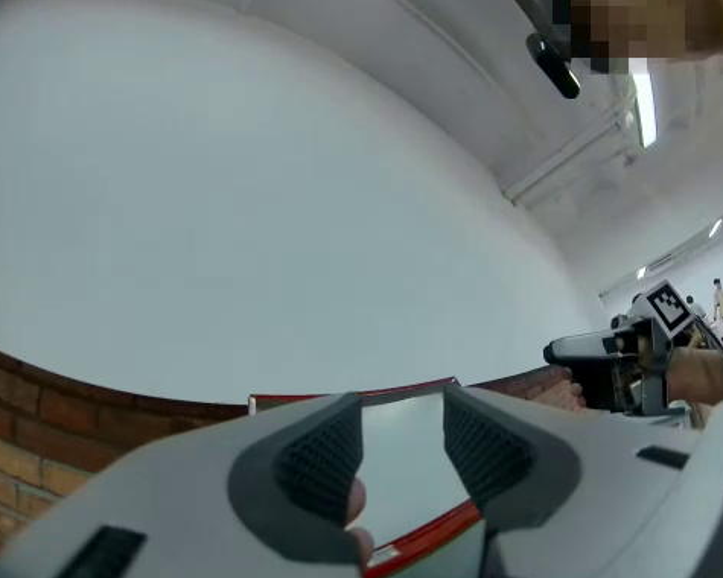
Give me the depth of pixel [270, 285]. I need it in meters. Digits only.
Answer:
0.349
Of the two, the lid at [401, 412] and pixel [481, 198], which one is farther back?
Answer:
pixel [481, 198]
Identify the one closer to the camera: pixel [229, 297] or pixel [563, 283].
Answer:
pixel [229, 297]
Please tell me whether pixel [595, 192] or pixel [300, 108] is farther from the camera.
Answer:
pixel [595, 192]
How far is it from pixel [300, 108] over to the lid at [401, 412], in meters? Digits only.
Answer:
0.817
